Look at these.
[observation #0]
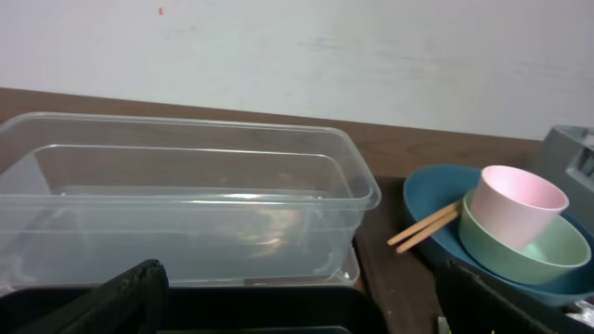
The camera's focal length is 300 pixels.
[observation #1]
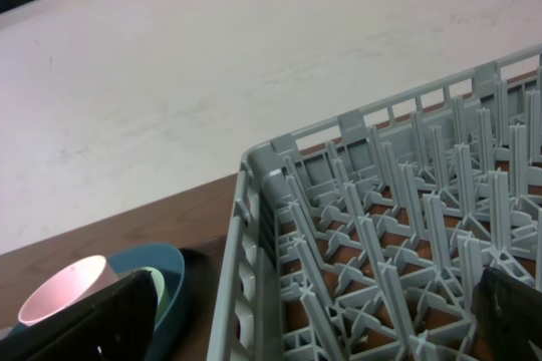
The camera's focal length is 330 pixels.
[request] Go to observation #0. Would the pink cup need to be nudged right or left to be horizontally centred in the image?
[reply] Left.
